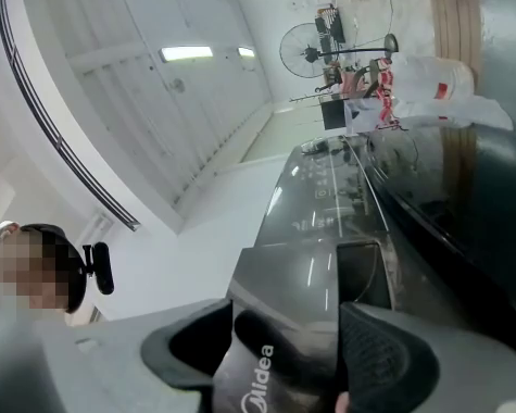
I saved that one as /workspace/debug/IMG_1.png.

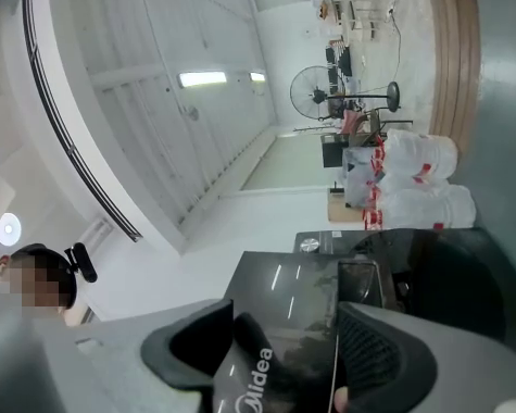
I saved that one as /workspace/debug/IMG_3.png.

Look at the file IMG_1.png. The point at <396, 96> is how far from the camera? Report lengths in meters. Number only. 0.60
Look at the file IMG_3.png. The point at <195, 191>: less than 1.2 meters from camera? Nope
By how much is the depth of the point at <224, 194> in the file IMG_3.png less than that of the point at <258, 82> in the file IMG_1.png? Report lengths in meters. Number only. 2.15
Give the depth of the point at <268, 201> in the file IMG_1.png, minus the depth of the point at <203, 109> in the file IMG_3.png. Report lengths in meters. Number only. -1.08
